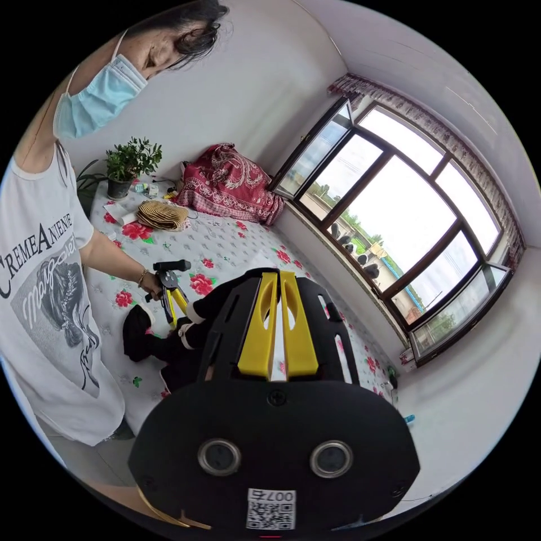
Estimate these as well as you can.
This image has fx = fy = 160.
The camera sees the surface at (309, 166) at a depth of 150.4 centimeters.
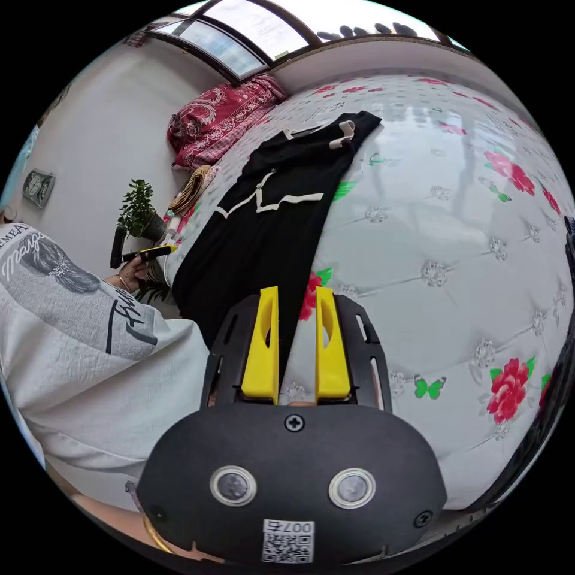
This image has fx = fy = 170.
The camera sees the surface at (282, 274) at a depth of 22.0 centimeters.
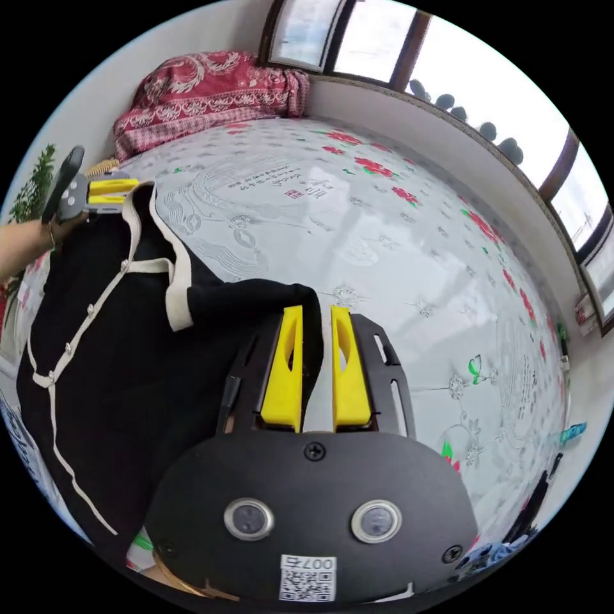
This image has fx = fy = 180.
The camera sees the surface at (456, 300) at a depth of 21.8 centimeters.
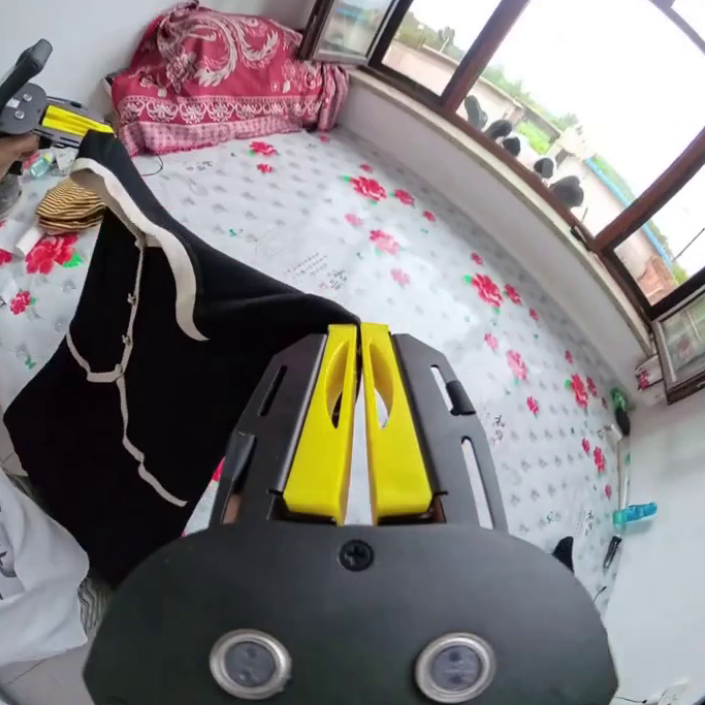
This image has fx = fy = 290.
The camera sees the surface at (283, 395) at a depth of 8.4 centimeters.
